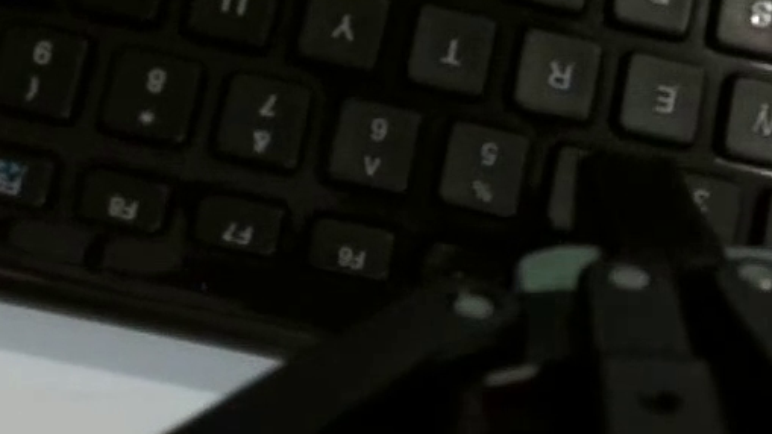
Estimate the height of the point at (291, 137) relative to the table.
2.2 cm
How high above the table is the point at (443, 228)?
2.1 cm
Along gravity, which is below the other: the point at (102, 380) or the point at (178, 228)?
the point at (102, 380)
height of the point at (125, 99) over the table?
2.2 cm
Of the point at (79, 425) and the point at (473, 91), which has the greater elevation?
the point at (473, 91)
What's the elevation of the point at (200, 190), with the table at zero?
2.0 cm
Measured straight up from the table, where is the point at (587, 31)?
1.8 cm
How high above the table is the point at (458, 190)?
2.3 cm
